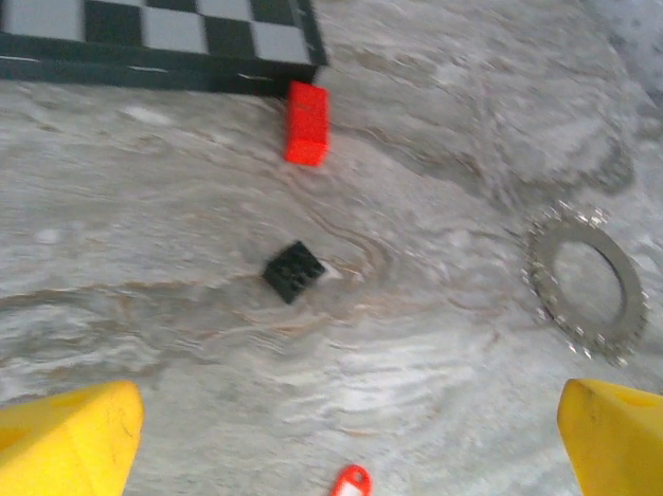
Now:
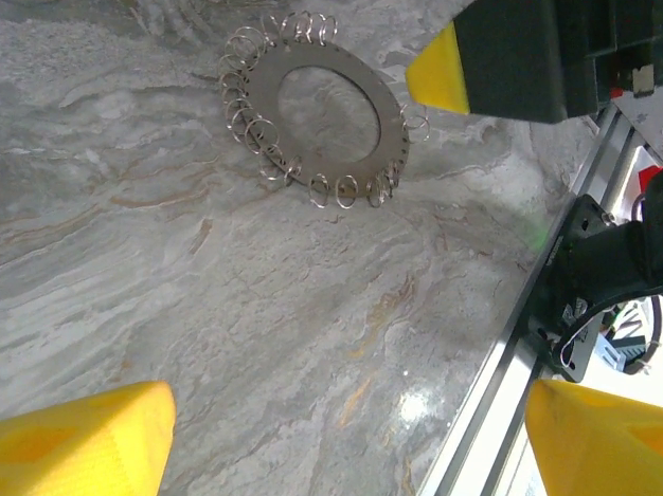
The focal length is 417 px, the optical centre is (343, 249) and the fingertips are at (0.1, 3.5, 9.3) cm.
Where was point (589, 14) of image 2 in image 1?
out of view
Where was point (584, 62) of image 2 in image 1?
out of view
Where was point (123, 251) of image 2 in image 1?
[448, 334]
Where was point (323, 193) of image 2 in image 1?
[575, 339]
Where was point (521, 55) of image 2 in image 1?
out of view
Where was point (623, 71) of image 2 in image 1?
out of view
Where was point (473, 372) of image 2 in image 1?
out of view
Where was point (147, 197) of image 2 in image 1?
[467, 303]
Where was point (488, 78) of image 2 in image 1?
out of view
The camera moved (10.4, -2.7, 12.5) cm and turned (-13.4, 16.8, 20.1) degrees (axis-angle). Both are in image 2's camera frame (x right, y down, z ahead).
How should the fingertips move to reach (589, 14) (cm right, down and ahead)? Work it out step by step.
Match in image 1: out of view, so can't triangulate
Estimated depth ≈ 14.4 cm
Right of the camera ≈ 8.6 cm
Down from the camera ≈ -8.3 cm
From the fingertips = (right, down, depth) − fingertips = (8.6, -8.3, 14.4) − (0.1, 3.5, 9.3) = (8.5, -11.8, 5.1) cm
Would closing now pinch that exact spot? no
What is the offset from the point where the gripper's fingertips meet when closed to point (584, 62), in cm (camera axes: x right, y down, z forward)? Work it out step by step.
Match in image 1: out of view, so can't triangulate
Estimated depth ≈ 14.8 cm
Right of the camera ≈ 8.7 cm
Down from the camera ≈ -6.7 cm
From the fingertips = (right, down, depth) − fingertips = (8.7, -6.7, 14.8) − (0.1, 3.5, 9.3) = (8.6, -10.2, 5.5) cm
Would closing now pinch that exact spot? no
